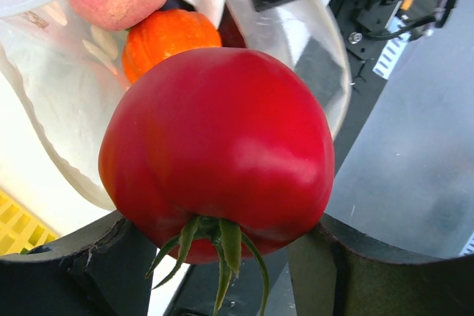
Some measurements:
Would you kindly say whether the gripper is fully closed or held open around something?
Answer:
The gripper is held partly open around an object.
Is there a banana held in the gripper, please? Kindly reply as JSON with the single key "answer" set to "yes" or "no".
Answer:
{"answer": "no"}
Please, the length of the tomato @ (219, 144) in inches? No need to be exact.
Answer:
About 3 inches.
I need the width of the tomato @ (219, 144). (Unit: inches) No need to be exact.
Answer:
It's about 2 inches across.
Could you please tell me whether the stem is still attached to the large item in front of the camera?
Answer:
Yes, its green stem is still attached.
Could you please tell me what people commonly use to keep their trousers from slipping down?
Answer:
A belt
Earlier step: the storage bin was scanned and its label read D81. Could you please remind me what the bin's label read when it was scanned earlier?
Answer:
D81
